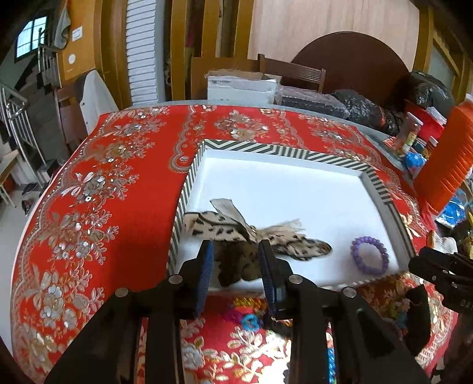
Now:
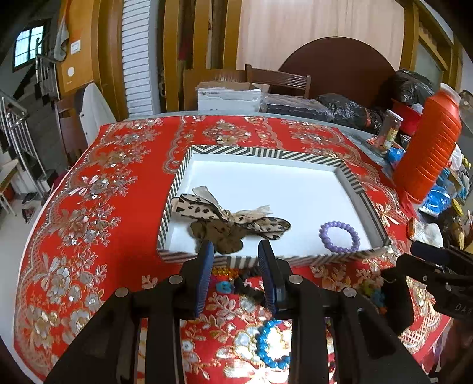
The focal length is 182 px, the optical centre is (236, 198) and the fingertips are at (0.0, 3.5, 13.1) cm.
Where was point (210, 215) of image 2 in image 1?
[235, 236]
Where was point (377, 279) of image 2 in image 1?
[403, 301]
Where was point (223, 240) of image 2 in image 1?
[250, 265]
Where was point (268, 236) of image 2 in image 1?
[300, 258]
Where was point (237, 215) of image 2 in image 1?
[266, 234]
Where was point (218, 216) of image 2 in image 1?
[244, 238]
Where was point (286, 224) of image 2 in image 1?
[325, 247]
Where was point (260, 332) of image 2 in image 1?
[288, 366]
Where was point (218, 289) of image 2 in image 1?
[243, 325]
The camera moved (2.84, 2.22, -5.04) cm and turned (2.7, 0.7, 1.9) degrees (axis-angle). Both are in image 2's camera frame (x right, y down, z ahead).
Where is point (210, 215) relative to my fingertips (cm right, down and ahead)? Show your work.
In image 1: (235, 236)
Lens distortion: small
With the camera's turn undone = (235, 236) rotated by (-2.7, -0.7, -1.9) degrees = (234, 245)
Shift in y = 245 - 215 = 30 px
Pixels from centre = 245 - 198 = 47 px
Depth = (focal length * move down - pixels from centre * move ahead) / shift = (182 * 2.22 - 47 * (-5.04)) / 30 = (404.04 - (-236.88)) / 30 = 640.92 / 30 = 21.4 cm
Right of the camera = (x - centre x) * depth / focal length = (210 - 236) * 21.4 / 182 = -3.1 cm
Down from the camera = (y - centre y) * depth / focal length = (215 - 198) * 21.4 / 182 = 2.0 cm
Offset = (right, down, depth) - fingertips = (-3.1, 2.0, 21.4) - (0.0, 3.5, 13.1) = (-3.1, -1.5, 8.3) cm
Would closing now pinch that exact spot? no
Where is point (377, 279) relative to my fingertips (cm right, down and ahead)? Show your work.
In image 1: (403, 301)
Lens distortion: too large to triangulate
Depth by eye ~ 17.9 cm
Right of the camera ~ 19.7 cm
Down from the camera ~ 11.4 cm
Offset = (right, down, depth) - fingertips = (19.7, 11.4, 17.9) - (0.0, 3.5, 13.1) = (19.7, 7.9, 4.8) cm
Would closing now pinch that exact spot? no
